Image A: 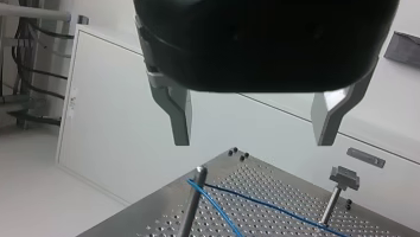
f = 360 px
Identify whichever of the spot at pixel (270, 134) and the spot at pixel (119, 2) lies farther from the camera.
The spot at pixel (119, 2).

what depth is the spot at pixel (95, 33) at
5.2 feet.

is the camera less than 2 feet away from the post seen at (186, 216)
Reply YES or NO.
YES.

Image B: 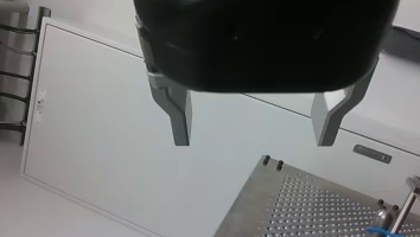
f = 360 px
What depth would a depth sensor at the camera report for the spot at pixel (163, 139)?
4.4 feet.

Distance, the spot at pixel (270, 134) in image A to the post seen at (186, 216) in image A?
3.1 feet.

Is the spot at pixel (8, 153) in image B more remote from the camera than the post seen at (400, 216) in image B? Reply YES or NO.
YES.

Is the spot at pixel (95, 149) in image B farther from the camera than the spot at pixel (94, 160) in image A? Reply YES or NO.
NO.

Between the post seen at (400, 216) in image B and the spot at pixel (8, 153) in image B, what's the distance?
5.6 feet.

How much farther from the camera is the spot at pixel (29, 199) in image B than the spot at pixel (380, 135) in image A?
0.8 feet.

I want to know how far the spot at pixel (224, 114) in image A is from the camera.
4.4 feet.

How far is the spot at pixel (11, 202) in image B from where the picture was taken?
4.6 feet.

